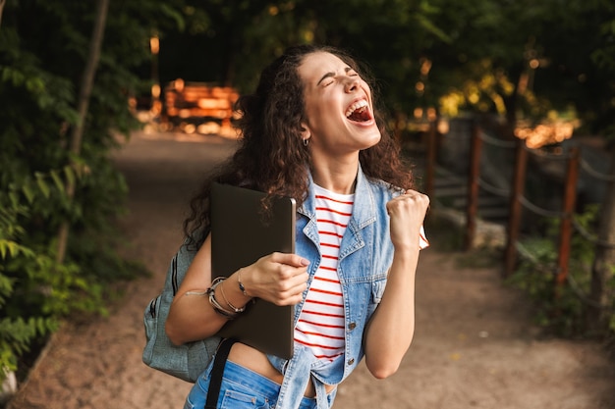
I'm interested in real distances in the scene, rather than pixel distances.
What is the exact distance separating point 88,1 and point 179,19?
636mm

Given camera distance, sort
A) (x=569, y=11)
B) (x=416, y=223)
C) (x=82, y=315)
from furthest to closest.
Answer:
(x=569, y=11), (x=82, y=315), (x=416, y=223)

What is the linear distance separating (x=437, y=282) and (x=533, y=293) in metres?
1.01

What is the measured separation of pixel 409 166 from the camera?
211 centimetres

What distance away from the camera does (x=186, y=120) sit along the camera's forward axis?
20.1m

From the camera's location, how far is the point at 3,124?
467 cm

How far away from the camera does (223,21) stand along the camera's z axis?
11.6 m

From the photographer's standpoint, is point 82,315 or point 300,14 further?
point 300,14

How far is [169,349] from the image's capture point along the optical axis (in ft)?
5.90

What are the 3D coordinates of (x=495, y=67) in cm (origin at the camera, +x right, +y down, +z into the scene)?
(332, -242, 1346)

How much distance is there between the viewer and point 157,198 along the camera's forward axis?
32.9 ft

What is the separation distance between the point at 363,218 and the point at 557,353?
368 centimetres

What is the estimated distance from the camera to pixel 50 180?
5102mm

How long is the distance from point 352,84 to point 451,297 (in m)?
5.03

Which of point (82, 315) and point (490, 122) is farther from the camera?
point (490, 122)

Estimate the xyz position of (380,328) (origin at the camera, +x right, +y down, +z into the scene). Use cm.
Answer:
(16, 28, 170)

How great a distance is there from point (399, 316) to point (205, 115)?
62.0ft

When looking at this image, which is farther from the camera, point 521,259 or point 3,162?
point 521,259

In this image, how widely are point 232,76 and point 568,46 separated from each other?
1231cm

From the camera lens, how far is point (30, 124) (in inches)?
192

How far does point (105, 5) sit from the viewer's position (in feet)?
15.8

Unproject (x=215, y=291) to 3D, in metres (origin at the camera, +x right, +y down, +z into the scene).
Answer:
(-0.20, 0.19, 1.65)

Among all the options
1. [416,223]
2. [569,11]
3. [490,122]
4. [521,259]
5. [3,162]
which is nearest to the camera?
[416,223]
